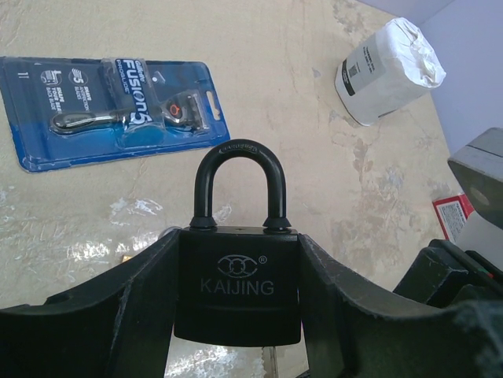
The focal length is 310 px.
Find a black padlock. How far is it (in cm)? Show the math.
Pixel: (238, 277)
Opposite edges: (237, 139), (237, 346)
Apparent size = 346 - 139 = 207 px
Actual size ≈ 8.6 cm
Distance = focal length * actual size / apparent size = 310 * 8.6 / 207 = 12.9 cm
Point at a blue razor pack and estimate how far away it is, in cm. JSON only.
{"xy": [77, 112], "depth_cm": 26.8}
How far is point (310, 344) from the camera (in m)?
0.11
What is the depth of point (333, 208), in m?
0.41
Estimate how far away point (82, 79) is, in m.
0.28
